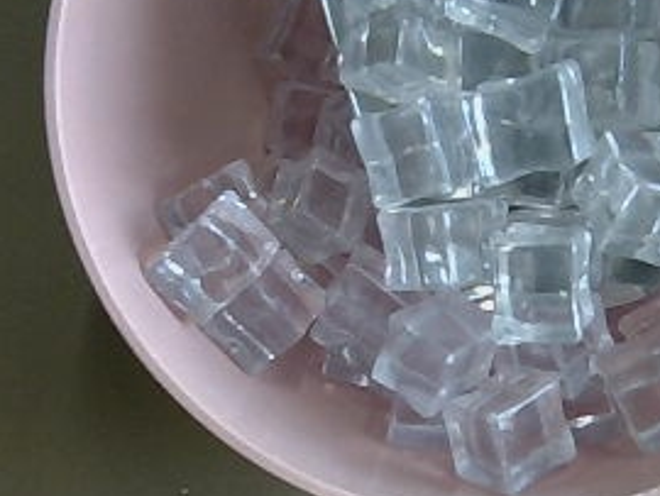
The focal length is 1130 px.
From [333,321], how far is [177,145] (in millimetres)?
65

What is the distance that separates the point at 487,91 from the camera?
26.0 cm

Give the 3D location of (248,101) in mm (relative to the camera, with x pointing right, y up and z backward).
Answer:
(-24, 42, -335)

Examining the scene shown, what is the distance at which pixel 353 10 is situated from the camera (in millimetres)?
269

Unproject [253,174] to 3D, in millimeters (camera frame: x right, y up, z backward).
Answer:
(-22, 21, -330)

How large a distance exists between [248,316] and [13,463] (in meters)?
0.113

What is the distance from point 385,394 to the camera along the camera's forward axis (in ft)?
1.007

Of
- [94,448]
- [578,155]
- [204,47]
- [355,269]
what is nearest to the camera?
[578,155]

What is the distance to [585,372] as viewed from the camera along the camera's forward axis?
0.901 feet

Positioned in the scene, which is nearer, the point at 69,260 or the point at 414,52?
the point at 414,52

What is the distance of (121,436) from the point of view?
35.0 cm

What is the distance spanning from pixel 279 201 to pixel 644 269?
0.097 m

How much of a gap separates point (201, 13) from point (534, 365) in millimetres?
131

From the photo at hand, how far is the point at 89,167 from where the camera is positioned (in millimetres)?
268

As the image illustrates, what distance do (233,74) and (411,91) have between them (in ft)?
0.264

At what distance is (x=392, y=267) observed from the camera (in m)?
0.271

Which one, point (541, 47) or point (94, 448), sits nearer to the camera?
point (541, 47)

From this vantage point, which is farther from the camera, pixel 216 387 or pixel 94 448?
pixel 94 448

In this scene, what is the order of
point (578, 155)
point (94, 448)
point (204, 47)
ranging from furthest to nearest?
point (94, 448)
point (204, 47)
point (578, 155)

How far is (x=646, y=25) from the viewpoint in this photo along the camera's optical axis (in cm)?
26.4

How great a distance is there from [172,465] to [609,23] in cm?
18.5

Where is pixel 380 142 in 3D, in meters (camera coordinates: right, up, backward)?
(0.012, 0.025, -0.269)

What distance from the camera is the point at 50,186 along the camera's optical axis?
358 mm
